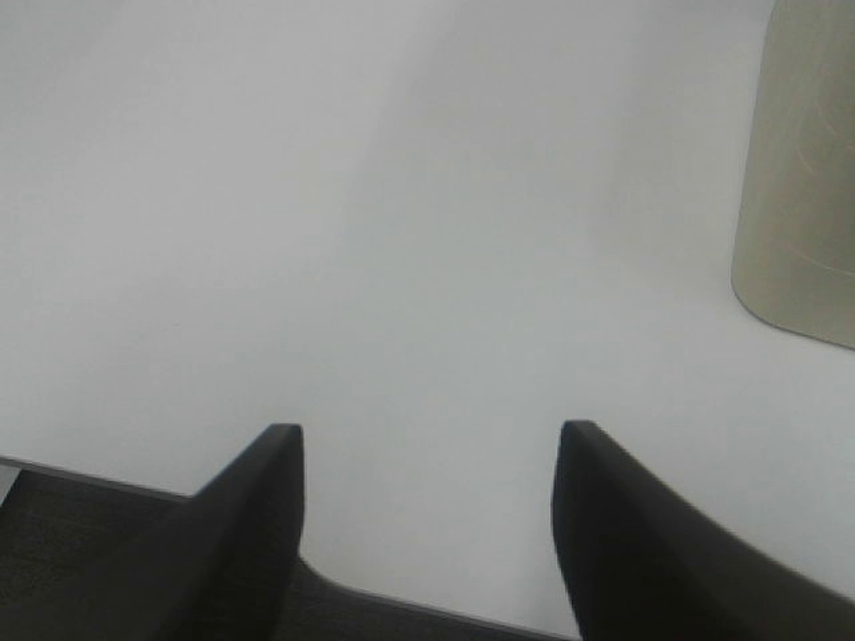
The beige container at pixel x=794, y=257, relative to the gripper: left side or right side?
With the gripper as reference, the beige container at pixel x=794, y=257 sits to the right.
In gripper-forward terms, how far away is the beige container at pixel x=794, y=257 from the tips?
In the pointing direction, the distance still to close between the jaws and the beige container at pixel x=794, y=257 is 0.215 m.
